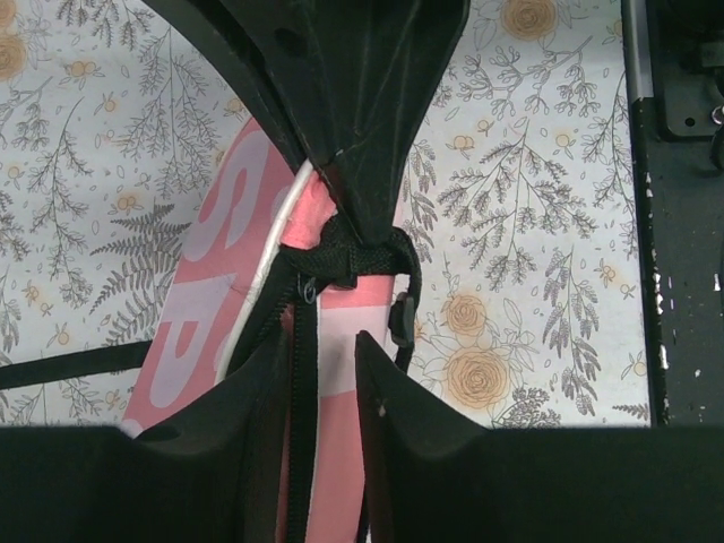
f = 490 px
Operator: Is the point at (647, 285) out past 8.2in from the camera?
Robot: yes
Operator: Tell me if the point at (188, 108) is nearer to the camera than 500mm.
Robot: yes
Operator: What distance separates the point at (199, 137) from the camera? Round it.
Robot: approx. 35cm
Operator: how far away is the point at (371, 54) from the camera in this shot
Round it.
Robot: approx. 13cm
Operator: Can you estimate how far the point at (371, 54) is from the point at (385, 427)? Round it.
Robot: approx. 9cm
